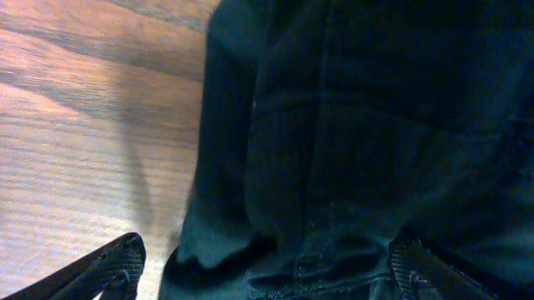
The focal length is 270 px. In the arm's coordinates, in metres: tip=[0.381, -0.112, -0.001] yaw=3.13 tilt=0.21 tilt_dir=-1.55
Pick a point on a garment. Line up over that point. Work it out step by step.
Garment: at (365, 136)
Spot straight below the gripper: (266, 245)
Error right in the picture: about 0.032 m
Error up in the picture: about 0.039 m
Picture right, in the arm's axes = (cos(yaw), sin(yaw)) = (cos(3.13), sin(3.13)) = (-1.000, 0.012)
Picture up, in the arm's axes = (-sin(yaw), cos(yaw)) = (-0.012, -1.000)
Move = error right * picture right + error up * picture up = 0.032 * (-1.000, 0.012) + 0.039 * (-0.012, -1.000) = (-0.032, -0.039) m
Goal = tip + move = (0.381, -0.112) + (-0.032, -0.039) = (0.349, -0.151) m
Length of the move = sqrt((-0.032)^2 + (-0.039)^2) = 0.050 m
Lined up before the move (within 0.02 m)? 0.050 >= 0.02, so no
